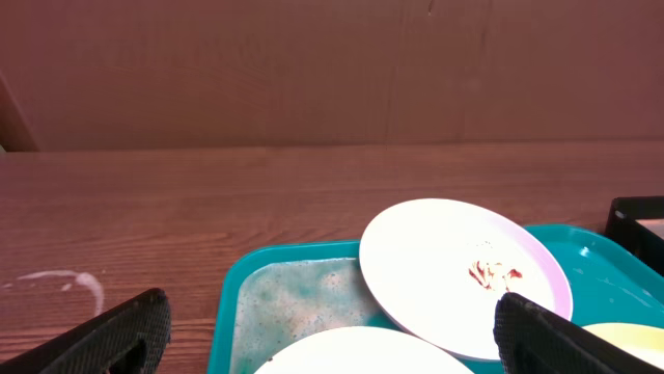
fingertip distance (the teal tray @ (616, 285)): 37 cm
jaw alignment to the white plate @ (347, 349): Right 1 cm; down 11 cm
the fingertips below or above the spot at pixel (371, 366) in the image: Above
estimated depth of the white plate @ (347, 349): 21 cm
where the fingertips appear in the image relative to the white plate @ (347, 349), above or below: Above
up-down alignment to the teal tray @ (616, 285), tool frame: Down 16 cm
